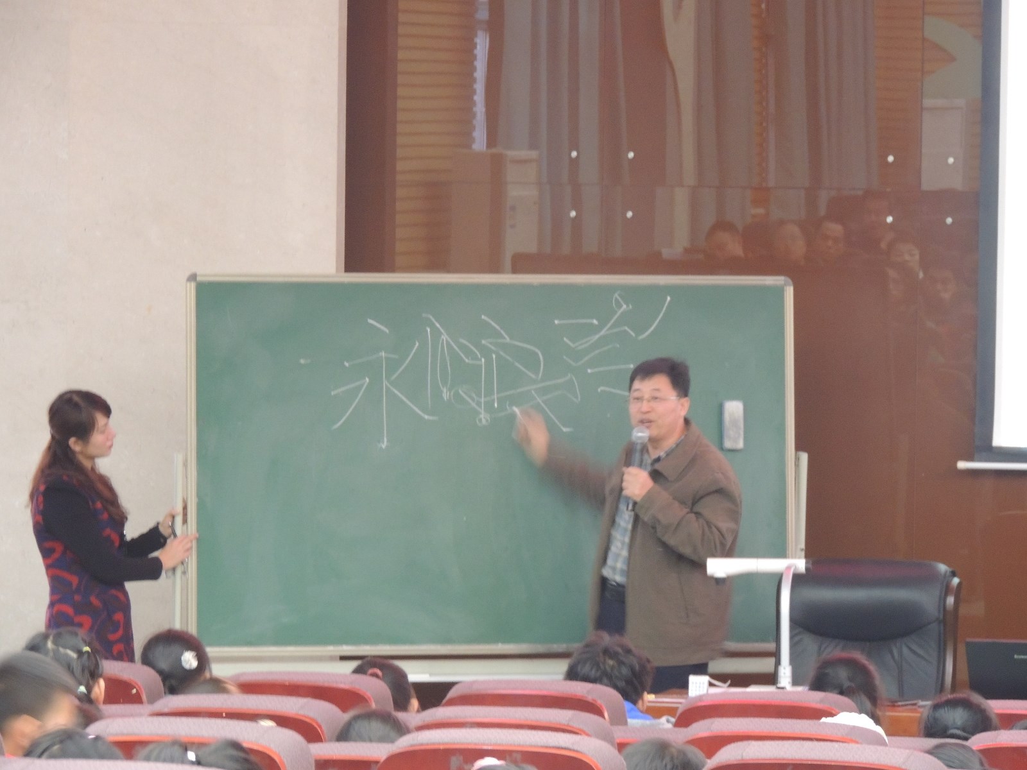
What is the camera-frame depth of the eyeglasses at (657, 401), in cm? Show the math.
Edge pixels: (628, 399), (680, 398)
True size across the view ≈ 15.7 cm
Size in the image = √((680 - 628)² + (399 - 398)²) = 52 px
Focal length ≈ 6670 px
Distance = focal length × true size / size in the image = 6670 × 15.7 / 52 = 2013.8 cm
